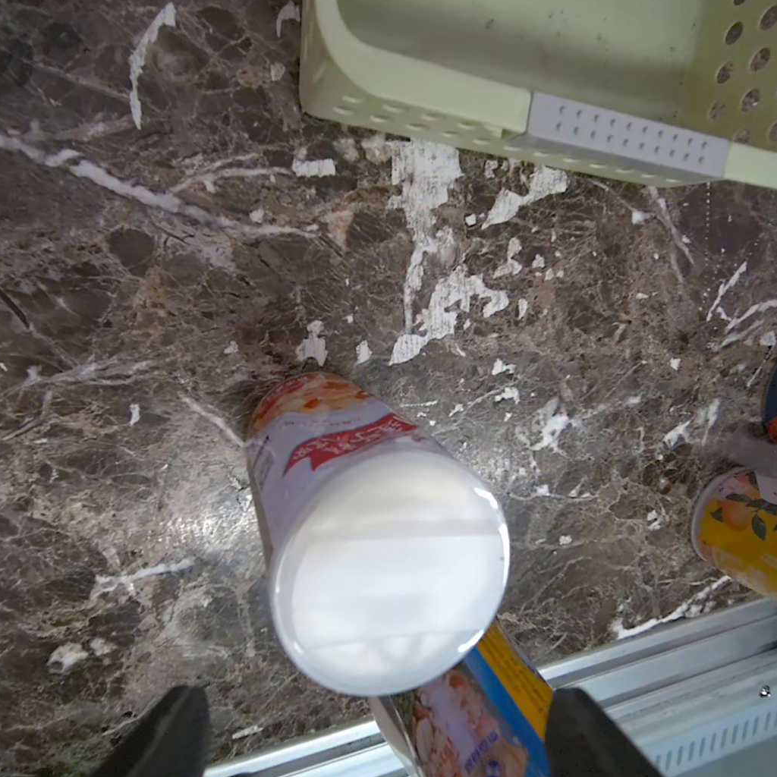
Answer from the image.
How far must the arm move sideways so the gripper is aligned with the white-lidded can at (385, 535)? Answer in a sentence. The horizontal offset in the image from the tool tip to the white-lidded can at (385, 535) is 2 millimetres to the right.
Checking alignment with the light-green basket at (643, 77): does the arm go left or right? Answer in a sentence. From the hand's current position, the light-green basket at (643, 77) is to the right.
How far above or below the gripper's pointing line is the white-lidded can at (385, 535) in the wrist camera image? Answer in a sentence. According to the wrist camera, the white-lidded can at (385, 535) sits relative to the claw's center line at 8 millimetres up.
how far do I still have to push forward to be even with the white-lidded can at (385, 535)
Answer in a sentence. Measured along the approach axis, the fingertips are short of the white-lidded can at (385, 535) by 40 millimetres.
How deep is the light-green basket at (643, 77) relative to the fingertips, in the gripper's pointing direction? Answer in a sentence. To be level with the light-green basket at (643, 77), the gripper must still advance 230 millimetres.
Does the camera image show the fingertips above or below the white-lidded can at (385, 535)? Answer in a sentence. The fingertips appear below the white-lidded can at (385, 535) in the camera image.
